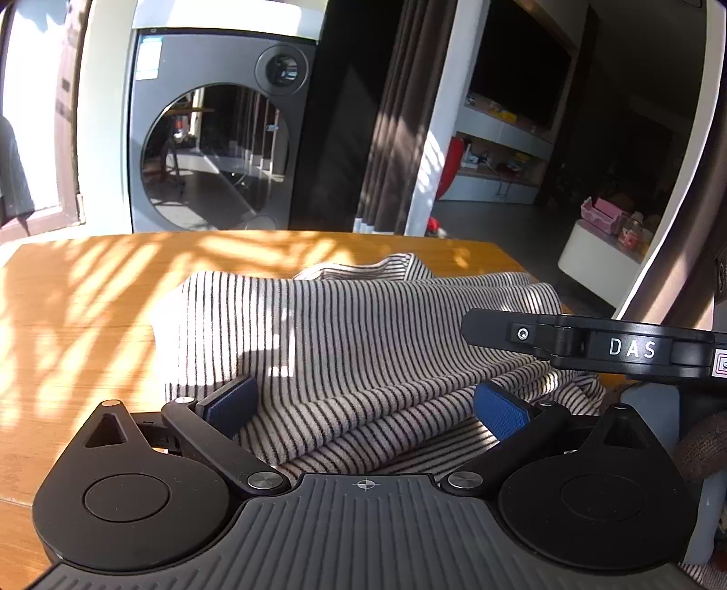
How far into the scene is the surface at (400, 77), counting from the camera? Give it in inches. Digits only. 43.0
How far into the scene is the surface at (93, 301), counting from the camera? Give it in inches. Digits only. 7.4
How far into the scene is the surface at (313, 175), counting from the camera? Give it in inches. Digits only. 48.6
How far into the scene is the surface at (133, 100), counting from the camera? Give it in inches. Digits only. 26.8
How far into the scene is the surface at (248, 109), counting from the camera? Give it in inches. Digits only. 36.0
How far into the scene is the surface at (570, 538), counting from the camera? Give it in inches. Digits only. 1.6
